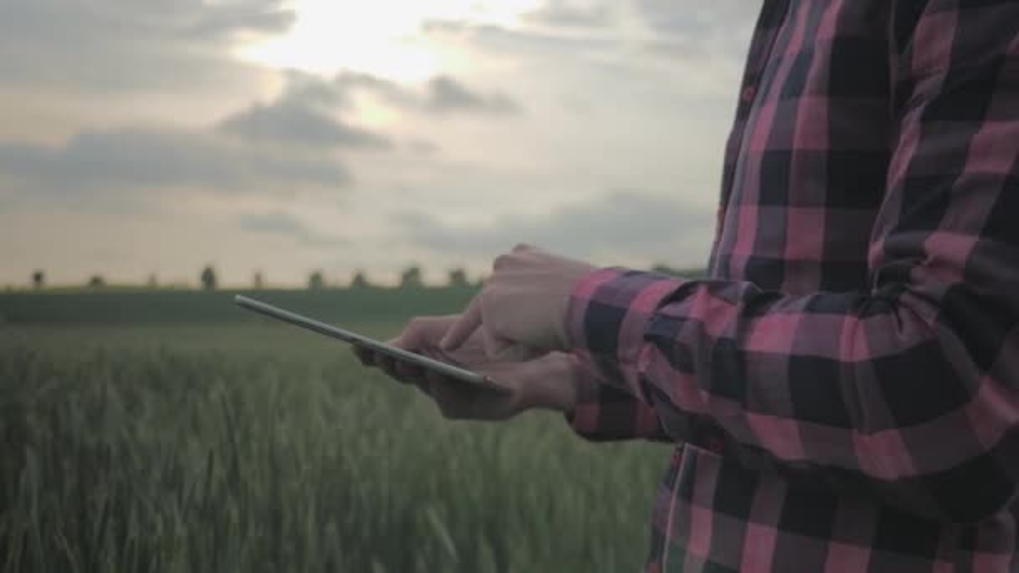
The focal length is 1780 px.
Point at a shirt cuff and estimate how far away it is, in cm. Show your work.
Pixel: (615, 322)
Edges: (604, 379), (627, 270)
Apparent size = √((627 − 604)² + (379 − 270)²) = 111 px
Physical size ≈ 8.4 cm
Distance = focal length × physical size ÷ apparent size = 1780 × 8.4 ÷ 111 = 134.7 cm
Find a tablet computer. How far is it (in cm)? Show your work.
Pixel: (371, 345)
Edges: (233, 299), (508, 389)
Apparent size = √((508 − 233)² + (389 − 299)²) = 289 px
Physical size ≈ 23.6 cm
Distance = focal length × physical size ÷ apparent size = 1780 × 23.6 ÷ 289 = 145.4 cm
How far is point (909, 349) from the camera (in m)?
1.208
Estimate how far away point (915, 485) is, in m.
1.241
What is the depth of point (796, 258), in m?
1.374
